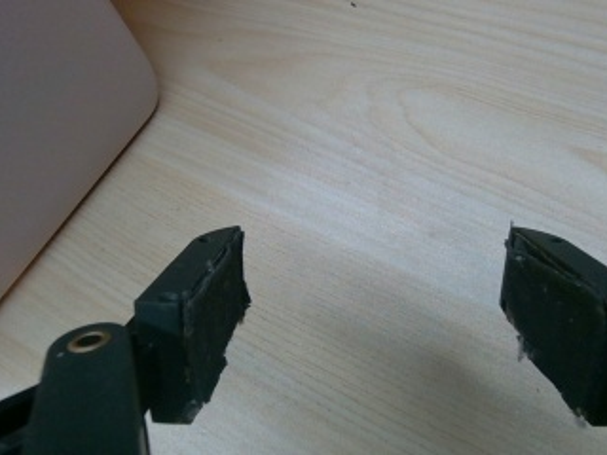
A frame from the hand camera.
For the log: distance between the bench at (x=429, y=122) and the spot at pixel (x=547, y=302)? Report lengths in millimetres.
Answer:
98 mm.
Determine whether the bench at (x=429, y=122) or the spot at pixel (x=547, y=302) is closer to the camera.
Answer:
The spot at pixel (x=547, y=302).
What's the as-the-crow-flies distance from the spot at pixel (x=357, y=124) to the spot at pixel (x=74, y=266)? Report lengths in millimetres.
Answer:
121 mm.
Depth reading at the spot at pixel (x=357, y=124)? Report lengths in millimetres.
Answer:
164 mm.
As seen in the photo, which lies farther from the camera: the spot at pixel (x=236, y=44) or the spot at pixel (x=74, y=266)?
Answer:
The spot at pixel (x=236, y=44).
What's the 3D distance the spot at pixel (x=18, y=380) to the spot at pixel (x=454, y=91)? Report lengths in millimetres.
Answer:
190 mm.
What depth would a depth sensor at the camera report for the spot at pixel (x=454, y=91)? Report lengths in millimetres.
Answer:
162 mm.
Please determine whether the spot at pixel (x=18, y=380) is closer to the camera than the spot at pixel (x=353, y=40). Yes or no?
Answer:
Yes.
